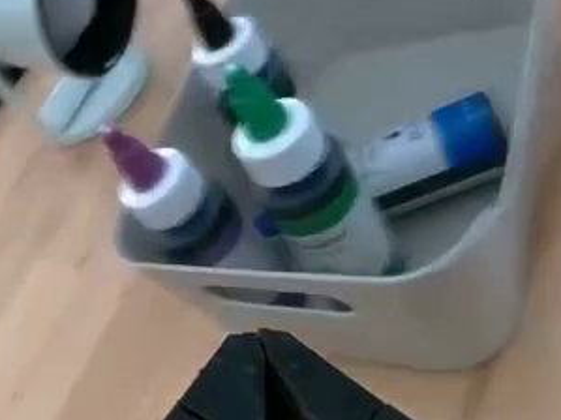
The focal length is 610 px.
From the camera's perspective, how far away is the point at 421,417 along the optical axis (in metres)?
0.226

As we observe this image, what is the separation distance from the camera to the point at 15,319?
14.64 inches

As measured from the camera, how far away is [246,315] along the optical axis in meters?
0.235

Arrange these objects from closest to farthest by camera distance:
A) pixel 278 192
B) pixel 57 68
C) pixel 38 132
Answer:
1. pixel 278 192
2. pixel 57 68
3. pixel 38 132

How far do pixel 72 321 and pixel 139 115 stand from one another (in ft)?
0.544

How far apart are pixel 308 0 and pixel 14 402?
280 millimetres

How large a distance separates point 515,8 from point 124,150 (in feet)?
0.695

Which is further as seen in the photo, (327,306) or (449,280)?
(327,306)

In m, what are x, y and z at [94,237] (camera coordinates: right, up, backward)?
(-0.121, -0.018, -0.383)

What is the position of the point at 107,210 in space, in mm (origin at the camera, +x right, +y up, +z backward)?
(-115, -1, -393)

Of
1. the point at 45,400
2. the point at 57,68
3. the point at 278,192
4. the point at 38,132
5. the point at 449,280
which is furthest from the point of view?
the point at 38,132

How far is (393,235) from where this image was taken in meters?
0.276

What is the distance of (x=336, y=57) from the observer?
36.4cm

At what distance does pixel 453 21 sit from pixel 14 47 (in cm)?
26.2

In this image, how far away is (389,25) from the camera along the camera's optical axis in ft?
1.143

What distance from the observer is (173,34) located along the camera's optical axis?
1.592 ft

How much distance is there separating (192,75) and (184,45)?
20.4 cm

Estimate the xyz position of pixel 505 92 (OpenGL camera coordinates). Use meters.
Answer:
(0.101, 0.053, -0.295)

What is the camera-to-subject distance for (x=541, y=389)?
0.215m

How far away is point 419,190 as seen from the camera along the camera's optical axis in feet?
0.872

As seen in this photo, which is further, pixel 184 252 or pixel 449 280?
pixel 184 252

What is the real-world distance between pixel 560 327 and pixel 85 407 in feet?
0.727

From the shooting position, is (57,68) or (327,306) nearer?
(327,306)
